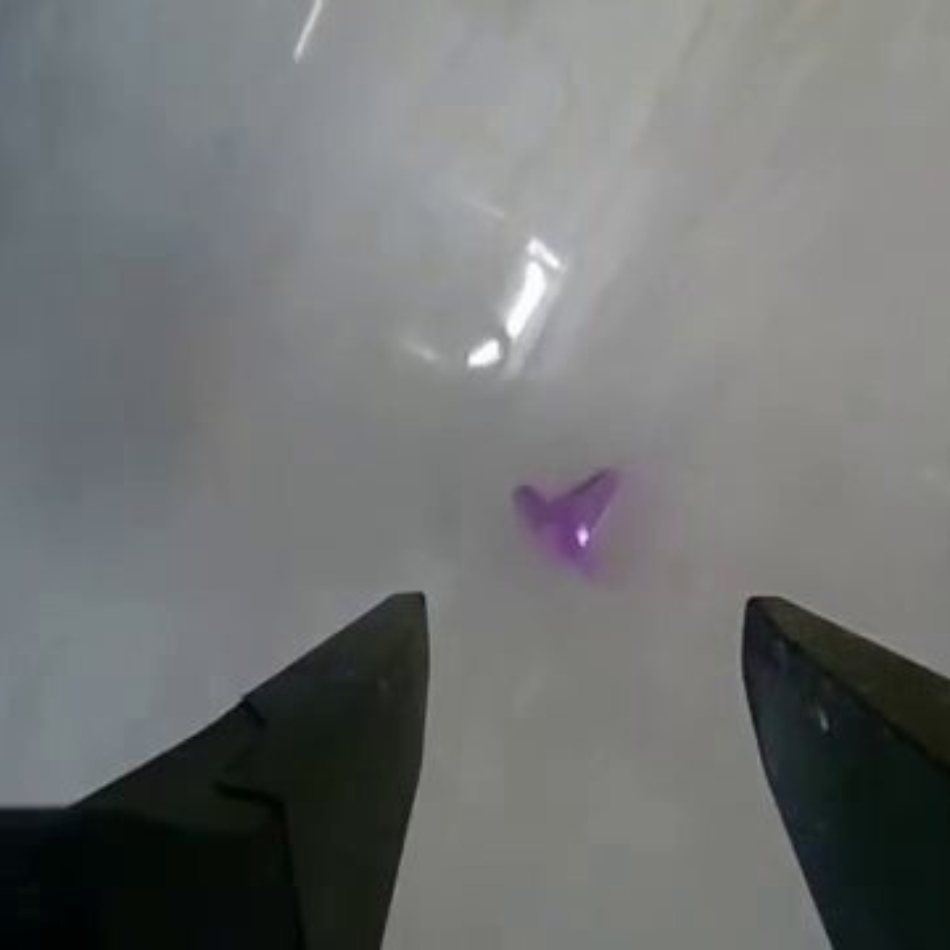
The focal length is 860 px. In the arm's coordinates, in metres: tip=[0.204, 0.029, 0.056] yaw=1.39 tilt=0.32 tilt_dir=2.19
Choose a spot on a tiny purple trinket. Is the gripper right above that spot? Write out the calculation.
Tiny purple trinket: at (566, 515)
Going straight down, the gripper lands at: (493, 543)
Offset right in the picture ≈ 0.014 m
Offset up in the picture ≈ 0.006 m
Picture right, in the arm's axes = (cos(yaw), sin(yaw)) = (cos(1.39), sin(1.39)) = (0.180, 0.984)
Picture up, in the arm's axes = (-sin(yaw), cos(yaw)) = (-0.984, 0.180)
Move = offset right × picture right + offset up × picture up = 0.014 × (0.180, 0.984) + 0.006 × (-0.984, 0.180) = (-0.003, 0.015) m
Goal = tip + move = (0.204, 0.029) + (-0.003, 0.015) = (0.201, 0.044) m
Distance to move = √((-0.003)² + 0.015²) = 0.015 m
Lined up (within 0.02 m)? 0.015 < 0.02, so yes
